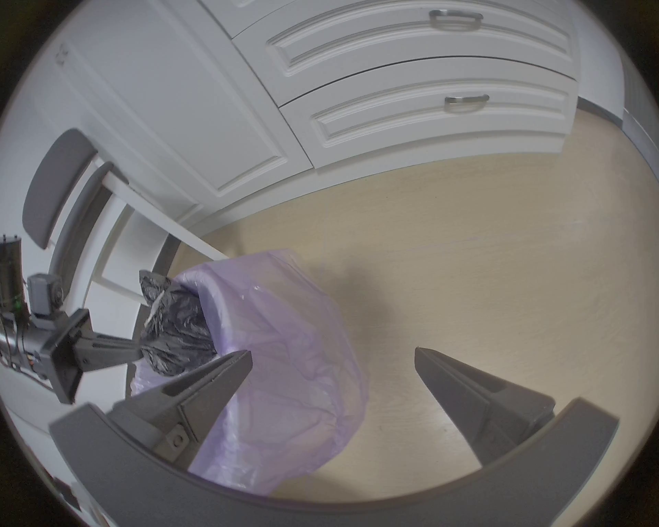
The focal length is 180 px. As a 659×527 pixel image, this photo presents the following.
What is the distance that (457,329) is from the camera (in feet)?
0.777

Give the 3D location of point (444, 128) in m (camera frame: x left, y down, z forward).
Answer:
(-0.269, -0.314, 0.306)

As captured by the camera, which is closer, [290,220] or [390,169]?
[390,169]

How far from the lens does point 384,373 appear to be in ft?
0.838

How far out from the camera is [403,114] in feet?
0.983

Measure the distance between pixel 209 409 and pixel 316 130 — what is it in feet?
1.554

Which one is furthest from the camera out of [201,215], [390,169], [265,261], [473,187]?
[201,215]

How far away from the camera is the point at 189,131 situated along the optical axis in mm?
317

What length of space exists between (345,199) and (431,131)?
0.907ft

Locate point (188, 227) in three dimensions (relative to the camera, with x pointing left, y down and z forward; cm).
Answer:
(65.6, -16.7, 68.5)

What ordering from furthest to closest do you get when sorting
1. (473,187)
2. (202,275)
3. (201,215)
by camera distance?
(201,215), (473,187), (202,275)

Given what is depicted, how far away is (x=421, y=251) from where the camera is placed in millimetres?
320

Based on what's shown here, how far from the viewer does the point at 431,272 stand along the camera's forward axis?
0.968ft

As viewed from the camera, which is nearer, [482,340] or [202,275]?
[202,275]

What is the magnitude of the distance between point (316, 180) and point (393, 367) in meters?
0.496

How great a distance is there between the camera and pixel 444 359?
0.070 meters

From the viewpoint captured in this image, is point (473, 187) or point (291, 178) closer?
point (473, 187)

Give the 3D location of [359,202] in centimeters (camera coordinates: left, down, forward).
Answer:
(-7.7, -15.6, 44.1)

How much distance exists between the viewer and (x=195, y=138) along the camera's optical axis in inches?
13.34

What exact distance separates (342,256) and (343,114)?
31.5cm

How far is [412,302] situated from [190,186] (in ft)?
2.390

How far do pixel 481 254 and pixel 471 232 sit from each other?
50 mm

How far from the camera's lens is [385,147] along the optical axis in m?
0.384
